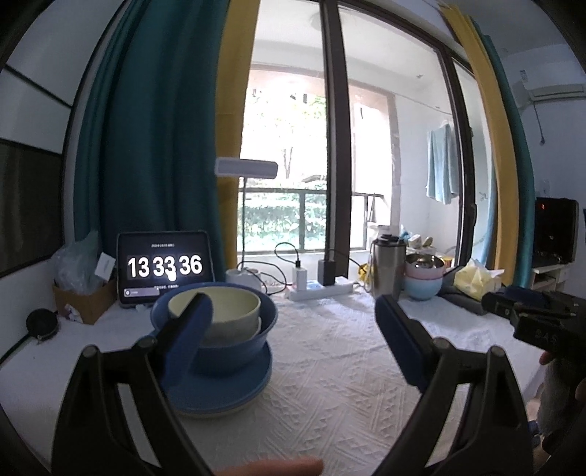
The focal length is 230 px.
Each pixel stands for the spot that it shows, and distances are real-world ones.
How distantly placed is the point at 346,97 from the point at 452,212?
2.04 m

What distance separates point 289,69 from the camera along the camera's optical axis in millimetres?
1809

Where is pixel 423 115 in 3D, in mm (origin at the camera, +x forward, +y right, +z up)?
(2111, 1629, 1478)

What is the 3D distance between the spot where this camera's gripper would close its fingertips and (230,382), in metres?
0.19

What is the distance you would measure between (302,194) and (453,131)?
160.1cm

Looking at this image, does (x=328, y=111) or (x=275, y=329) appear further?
(x=328, y=111)

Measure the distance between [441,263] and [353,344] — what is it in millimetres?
347

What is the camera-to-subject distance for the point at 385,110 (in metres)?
2.15

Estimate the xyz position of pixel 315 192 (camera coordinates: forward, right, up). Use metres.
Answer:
(2.241, 0.246, 0.441)

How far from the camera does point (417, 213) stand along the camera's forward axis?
2.38 metres

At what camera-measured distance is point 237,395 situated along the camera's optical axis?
20.3cm

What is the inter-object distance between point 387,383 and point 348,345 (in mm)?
114

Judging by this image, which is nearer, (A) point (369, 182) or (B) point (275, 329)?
(B) point (275, 329)

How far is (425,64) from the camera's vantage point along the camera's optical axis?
1840 mm

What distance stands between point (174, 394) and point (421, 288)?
551mm

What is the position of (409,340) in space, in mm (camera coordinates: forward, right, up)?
(76, 49, -43)

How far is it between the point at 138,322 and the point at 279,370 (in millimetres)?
301

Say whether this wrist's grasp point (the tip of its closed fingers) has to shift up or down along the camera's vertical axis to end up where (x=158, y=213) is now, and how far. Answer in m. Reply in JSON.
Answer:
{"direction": "up", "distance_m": 0.095}

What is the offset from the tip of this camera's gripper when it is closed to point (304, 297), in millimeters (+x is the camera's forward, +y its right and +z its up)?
(429, 33, -123)

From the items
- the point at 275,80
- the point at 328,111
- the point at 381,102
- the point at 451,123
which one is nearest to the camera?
the point at 328,111

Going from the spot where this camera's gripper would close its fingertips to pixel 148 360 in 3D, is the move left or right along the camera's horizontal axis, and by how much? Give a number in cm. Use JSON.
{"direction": "left", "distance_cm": 5.2}

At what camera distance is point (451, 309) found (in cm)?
42.4

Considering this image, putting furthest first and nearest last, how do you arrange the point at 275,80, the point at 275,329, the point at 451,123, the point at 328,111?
1. the point at 275,80
2. the point at 451,123
3. the point at 328,111
4. the point at 275,329

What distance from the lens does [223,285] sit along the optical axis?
1.063 ft

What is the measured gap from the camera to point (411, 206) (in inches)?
92.65

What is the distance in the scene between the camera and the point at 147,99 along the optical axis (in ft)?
1.40
